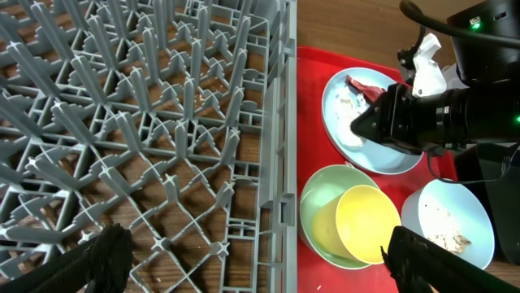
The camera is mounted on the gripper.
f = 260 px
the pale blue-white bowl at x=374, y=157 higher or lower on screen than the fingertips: higher
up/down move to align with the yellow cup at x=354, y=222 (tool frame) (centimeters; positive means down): +15
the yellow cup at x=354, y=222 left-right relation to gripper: right
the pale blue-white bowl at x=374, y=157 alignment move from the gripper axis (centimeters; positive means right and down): (+17, +12)
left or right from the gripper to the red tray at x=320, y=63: right
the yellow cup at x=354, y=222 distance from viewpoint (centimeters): 32
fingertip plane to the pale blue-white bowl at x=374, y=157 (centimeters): 28
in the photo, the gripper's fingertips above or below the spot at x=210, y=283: above
